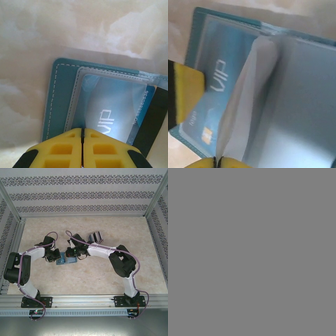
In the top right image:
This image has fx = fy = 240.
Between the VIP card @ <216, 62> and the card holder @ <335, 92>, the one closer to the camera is the card holder.
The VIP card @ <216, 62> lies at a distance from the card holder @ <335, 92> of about 75 millimetres.
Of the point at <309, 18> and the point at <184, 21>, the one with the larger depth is the point at <184, 21>.
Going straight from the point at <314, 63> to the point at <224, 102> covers 60 millimetres.
